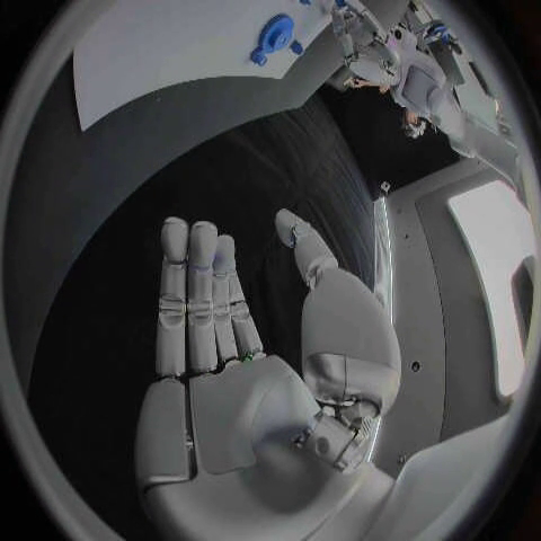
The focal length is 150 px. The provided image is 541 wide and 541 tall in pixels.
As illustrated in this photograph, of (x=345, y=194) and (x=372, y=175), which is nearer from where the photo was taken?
(x=345, y=194)

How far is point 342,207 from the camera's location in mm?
1391

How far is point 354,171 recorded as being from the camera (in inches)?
82.50

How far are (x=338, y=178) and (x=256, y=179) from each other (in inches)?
48.89

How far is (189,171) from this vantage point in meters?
0.542

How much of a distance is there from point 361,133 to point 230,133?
288.2 cm

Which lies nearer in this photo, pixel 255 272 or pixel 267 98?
pixel 267 98

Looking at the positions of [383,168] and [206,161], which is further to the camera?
[383,168]

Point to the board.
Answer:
[169, 51]

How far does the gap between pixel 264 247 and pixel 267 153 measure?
19.59 inches

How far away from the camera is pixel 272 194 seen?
2.619ft

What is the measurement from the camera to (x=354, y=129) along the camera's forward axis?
7.039 ft

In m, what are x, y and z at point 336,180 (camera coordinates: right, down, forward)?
(0.746, -0.759, 1.437)

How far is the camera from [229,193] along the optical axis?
0.643 m

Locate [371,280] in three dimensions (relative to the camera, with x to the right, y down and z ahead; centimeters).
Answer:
(135.5, 11.4, 170.7)

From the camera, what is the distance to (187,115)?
168 millimetres

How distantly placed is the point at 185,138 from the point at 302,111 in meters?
1.724

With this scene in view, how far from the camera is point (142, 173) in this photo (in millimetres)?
171
